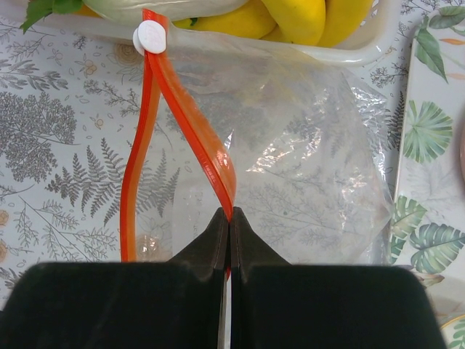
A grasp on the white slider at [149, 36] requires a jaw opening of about 1.5cm.
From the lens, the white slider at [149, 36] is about 13.0cm away.
